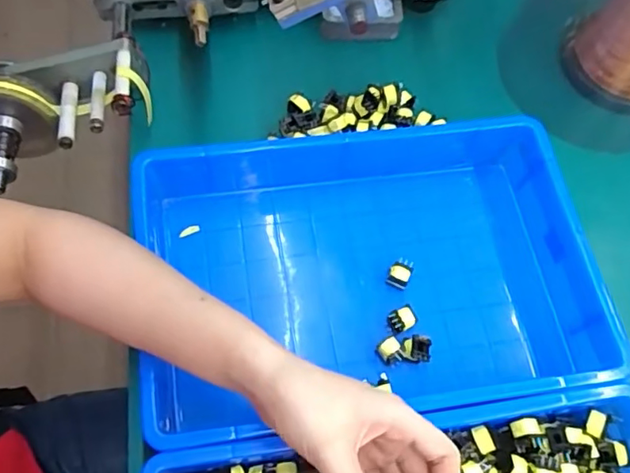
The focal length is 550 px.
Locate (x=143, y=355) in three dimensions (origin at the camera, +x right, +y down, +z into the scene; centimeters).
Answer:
(-12.4, 8.6, 39.3)

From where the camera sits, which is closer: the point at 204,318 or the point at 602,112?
the point at 204,318

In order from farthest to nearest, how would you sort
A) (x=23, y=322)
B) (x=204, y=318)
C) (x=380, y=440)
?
(x=23, y=322) > (x=204, y=318) > (x=380, y=440)

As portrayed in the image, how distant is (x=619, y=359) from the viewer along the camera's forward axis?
426 millimetres

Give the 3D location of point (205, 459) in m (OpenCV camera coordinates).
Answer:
(-0.075, 0.152, 0.369)

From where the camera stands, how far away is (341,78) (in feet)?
2.11

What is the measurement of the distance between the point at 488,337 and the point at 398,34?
14.09 inches

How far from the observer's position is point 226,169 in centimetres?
51.7

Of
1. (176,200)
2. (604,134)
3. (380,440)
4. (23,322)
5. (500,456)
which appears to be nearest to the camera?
(380,440)

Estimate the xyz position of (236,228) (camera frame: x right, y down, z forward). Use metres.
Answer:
(-0.072, -0.007, 0.509)

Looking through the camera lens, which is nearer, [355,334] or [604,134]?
[355,334]

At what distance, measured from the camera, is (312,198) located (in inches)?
20.83

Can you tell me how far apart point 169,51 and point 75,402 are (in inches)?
15.58

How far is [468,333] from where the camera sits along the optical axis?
0.48 meters

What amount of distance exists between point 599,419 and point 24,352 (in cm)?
126.7

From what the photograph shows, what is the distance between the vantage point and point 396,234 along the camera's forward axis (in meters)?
0.52

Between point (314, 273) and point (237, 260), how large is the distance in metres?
0.07

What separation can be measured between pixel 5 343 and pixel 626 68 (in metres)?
1.34

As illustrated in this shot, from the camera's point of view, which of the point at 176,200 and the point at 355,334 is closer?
the point at 355,334

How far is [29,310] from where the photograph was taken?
4.312ft

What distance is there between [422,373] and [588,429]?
5.03 inches

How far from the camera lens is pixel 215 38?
2.042 ft

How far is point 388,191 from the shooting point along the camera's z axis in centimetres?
53.7
